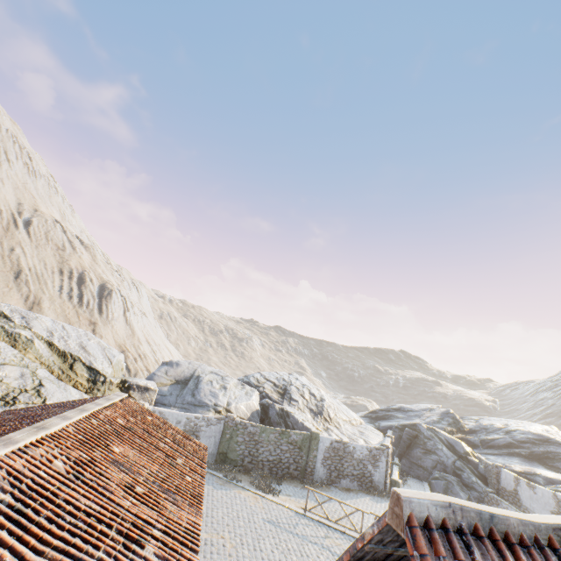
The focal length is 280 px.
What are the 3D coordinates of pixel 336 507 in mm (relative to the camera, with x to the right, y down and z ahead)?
(3290, 13444, 16578)

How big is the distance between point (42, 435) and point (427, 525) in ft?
25.0

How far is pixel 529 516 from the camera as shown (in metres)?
3.13

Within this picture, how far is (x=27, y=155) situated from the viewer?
58844 millimetres

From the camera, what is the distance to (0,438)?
5504 millimetres

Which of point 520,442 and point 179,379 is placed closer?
point 179,379

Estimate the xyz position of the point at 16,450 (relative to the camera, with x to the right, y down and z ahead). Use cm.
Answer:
(-503, 323, 534)

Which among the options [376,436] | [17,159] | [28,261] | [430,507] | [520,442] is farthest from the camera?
[17,159]

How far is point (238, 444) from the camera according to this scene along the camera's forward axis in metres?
19.3

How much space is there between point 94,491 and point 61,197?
255 feet

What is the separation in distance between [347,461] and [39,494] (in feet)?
67.5

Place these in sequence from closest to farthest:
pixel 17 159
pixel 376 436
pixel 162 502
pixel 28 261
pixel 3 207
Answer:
1. pixel 162 502
2. pixel 376 436
3. pixel 28 261
4. pixel 3 207
5. pixel 17 159

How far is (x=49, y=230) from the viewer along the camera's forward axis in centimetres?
4497

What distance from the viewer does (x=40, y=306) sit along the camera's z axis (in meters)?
32.6

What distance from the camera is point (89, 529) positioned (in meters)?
4.72

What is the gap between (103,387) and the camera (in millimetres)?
16734

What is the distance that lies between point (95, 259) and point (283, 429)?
156ft

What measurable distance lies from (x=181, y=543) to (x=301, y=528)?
10669 mm

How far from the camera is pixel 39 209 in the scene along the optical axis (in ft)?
158

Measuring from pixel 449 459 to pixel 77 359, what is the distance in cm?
3159

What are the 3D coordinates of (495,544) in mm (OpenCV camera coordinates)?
(2119, 2602, 2762)

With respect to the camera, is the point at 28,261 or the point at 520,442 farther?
the point at 28,261

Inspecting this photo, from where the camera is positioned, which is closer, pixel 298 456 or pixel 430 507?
pixel 430 507
